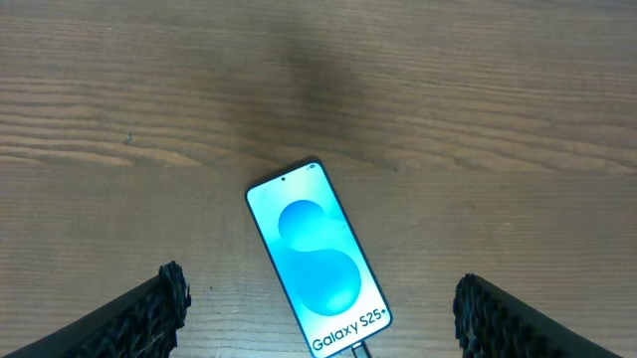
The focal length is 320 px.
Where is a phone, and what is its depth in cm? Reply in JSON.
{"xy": [332, 289], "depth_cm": 27.4}
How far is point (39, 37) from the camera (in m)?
0.301
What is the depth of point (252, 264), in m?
0.280
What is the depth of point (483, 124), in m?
0.328
